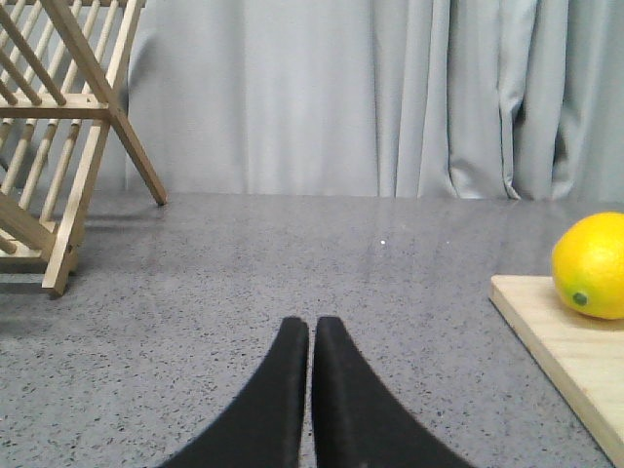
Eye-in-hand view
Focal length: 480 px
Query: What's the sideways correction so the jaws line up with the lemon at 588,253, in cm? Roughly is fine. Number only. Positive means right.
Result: +18
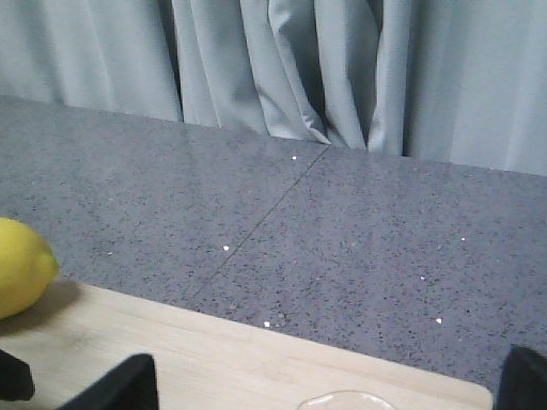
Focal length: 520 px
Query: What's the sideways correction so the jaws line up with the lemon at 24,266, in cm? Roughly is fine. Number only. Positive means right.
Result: -18
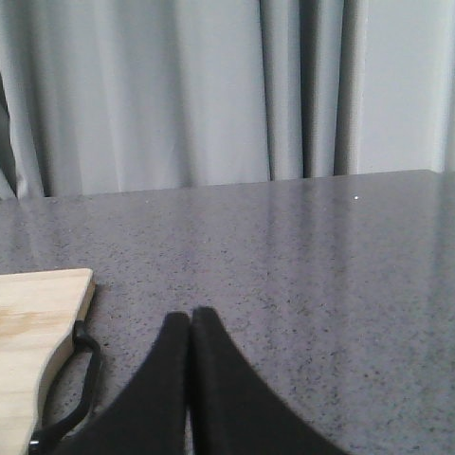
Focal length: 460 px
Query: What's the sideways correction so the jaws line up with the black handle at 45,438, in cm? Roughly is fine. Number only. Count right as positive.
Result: -7
